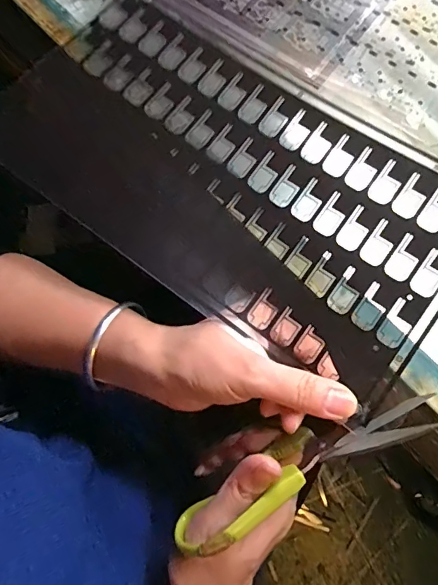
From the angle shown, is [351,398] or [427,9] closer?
[351,398]

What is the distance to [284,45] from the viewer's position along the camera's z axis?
320mm

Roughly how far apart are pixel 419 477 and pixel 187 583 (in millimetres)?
852

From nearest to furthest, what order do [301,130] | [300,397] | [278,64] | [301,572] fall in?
[300,397] < [301,130] < [278,64] < [301,572]

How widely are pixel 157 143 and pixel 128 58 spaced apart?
6.3cm

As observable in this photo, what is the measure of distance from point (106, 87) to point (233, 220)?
121mm

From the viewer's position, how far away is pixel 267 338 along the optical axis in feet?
0.854

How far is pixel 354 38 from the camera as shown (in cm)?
32.1

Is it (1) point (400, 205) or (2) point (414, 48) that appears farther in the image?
(2) point (414, 48)

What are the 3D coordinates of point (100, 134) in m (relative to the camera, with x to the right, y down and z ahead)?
(-0.075, -0.102, 0.286)

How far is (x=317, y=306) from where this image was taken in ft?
0.848

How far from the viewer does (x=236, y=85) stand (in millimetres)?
288

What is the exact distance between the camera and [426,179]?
10.01 inches

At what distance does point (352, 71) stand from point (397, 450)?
86.4 centimetres

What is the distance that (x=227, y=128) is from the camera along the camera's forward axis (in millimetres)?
283

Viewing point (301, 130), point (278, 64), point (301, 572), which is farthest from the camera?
point (301, 572)

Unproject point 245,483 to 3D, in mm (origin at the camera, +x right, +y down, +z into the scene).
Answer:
(15, 101, 242)

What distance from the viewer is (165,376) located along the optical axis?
0.262 meters

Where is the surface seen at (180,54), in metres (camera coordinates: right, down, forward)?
(-0.026, -0.160, 0.292)

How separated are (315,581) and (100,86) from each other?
1.031 metres

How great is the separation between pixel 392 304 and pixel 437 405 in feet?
0.245

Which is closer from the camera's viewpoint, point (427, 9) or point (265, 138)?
point (265, 138)

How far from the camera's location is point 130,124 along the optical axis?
0.287 meters
